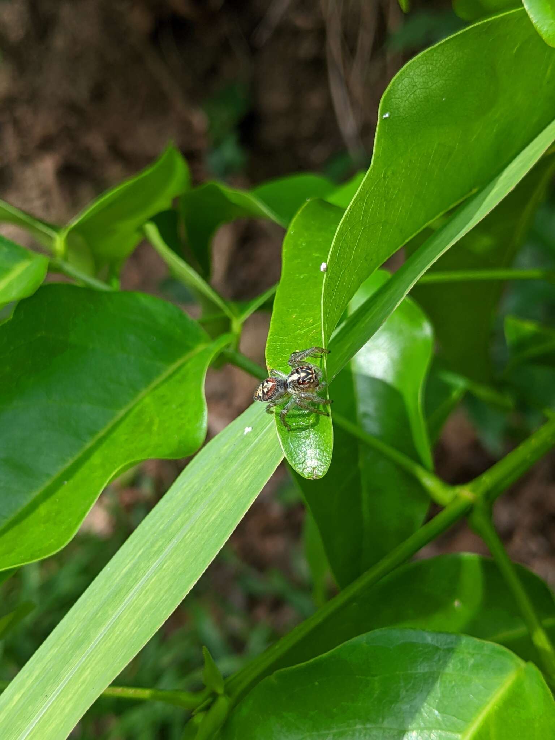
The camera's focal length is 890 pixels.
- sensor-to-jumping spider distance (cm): 13.0
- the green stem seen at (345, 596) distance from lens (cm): 12.5
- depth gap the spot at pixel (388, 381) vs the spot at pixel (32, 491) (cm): 2.1
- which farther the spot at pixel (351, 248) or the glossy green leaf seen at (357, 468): glossy green leaf seen at (357, 468)
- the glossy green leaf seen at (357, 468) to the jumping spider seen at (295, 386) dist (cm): 1.9
